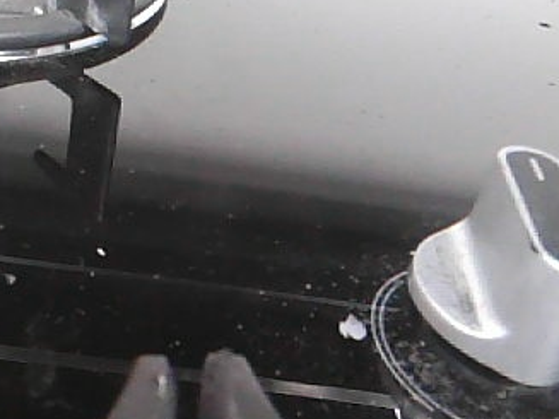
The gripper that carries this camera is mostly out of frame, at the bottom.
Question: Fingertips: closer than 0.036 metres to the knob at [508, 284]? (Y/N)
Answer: N

